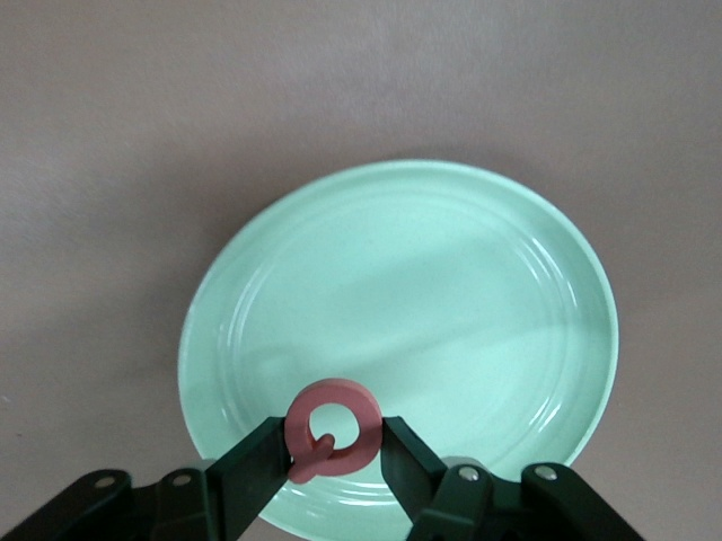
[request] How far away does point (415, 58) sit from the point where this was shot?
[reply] roughly 17.8 cm
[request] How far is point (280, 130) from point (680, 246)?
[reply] roughly 19.9 cm
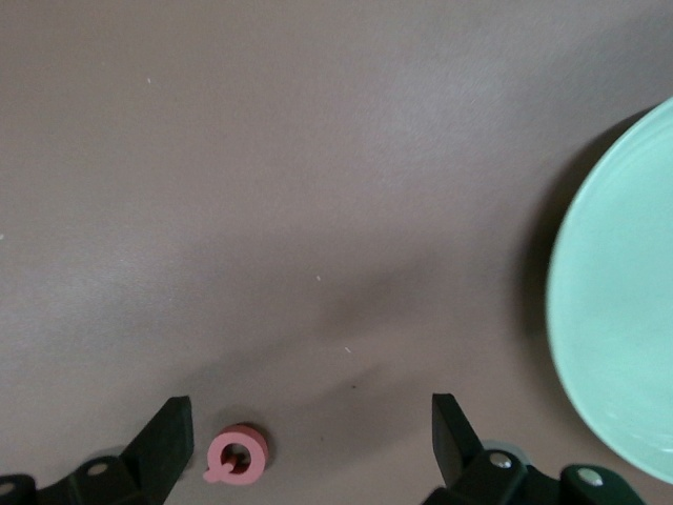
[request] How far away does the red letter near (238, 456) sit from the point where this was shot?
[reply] roughly 23.2 cm
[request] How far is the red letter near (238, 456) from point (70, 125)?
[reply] roughly 20.2 cm
